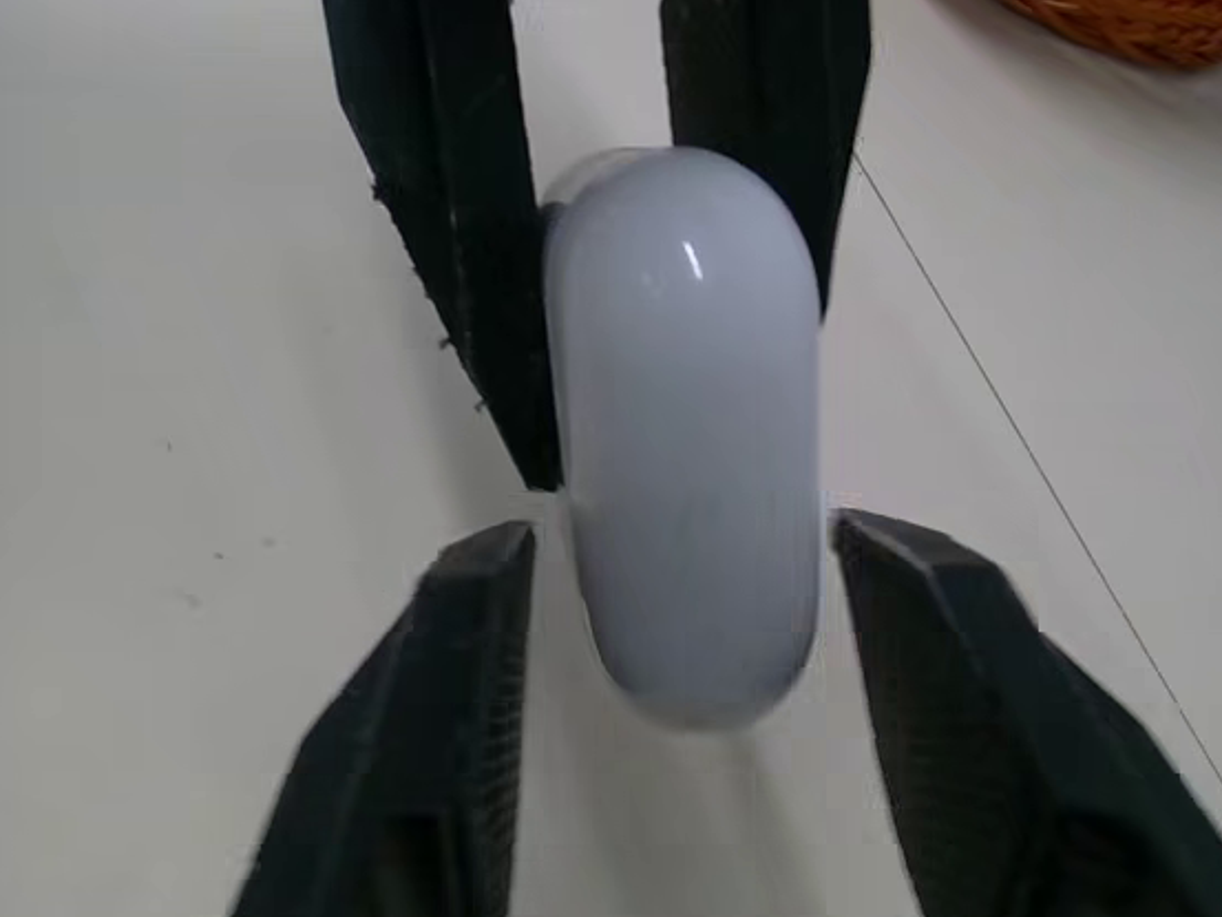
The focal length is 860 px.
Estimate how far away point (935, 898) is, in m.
0.073
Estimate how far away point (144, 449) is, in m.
0.160
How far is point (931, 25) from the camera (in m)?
0.333
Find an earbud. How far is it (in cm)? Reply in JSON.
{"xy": [681, 277], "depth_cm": 7.0}
